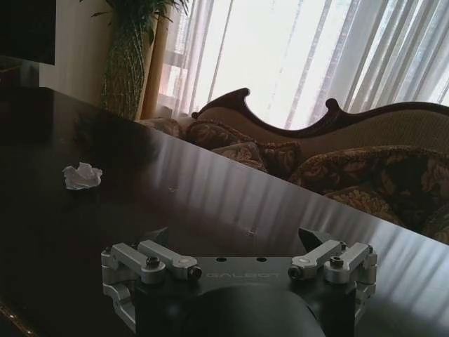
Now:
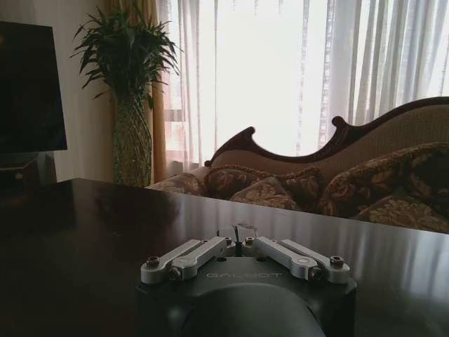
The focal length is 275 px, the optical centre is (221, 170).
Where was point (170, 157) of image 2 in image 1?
[162, 102]
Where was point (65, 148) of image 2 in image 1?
[52, 63]
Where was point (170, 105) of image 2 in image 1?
[173, 47]
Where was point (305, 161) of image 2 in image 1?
[289, 135]
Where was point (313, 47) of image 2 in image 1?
[332, 22]
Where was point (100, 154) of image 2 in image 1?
[90, 80]
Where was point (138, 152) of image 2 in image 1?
[128, 86]
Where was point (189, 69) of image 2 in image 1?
[199, 13]
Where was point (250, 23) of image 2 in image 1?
out of view
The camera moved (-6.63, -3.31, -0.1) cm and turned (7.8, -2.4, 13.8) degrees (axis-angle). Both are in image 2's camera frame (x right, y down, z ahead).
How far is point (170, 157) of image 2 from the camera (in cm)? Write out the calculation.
In image 1: (162, 102)
Lens distortion: small
Without the rotation = (162, 102) rotated by (-7.8, 2.4, -13.8) degrees = (165, 155)
Disparity in x = 165 - 170 = -5 px, too small to triangulate
Estimated depth ≈ 288.8 cm
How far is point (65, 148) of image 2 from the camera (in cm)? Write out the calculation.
In image 1: (52, 63)
Lens distortion: small
Without the rotation = (52, 63) rotated by (-7.8, 2.4, -13.8) degrees = (57, 145)
Disparity in x = 57 - 65 = -8 px, too small to triangulate
Estimated depth ≈ 219.8 cm
